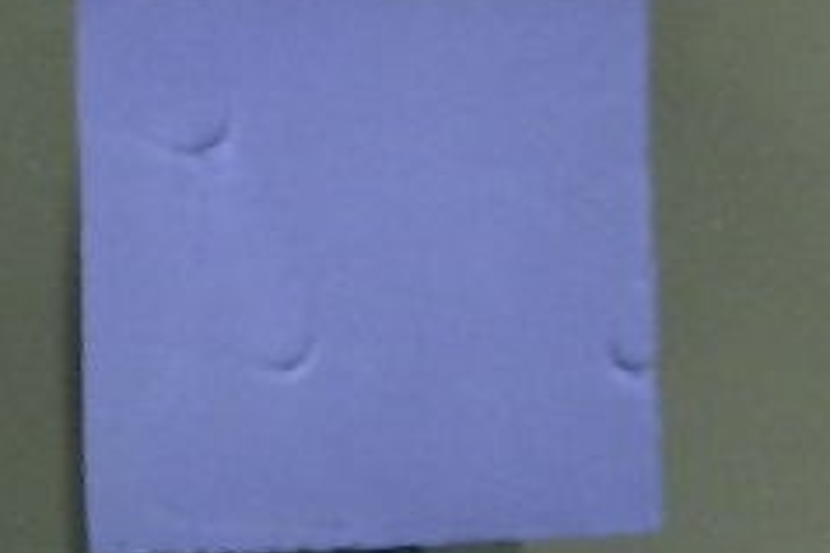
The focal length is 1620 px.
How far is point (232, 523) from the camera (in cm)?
16.8
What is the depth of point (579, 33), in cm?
17.0
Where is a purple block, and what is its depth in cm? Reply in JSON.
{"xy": [372, 257], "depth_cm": 16.9}
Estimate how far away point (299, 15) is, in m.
0.169
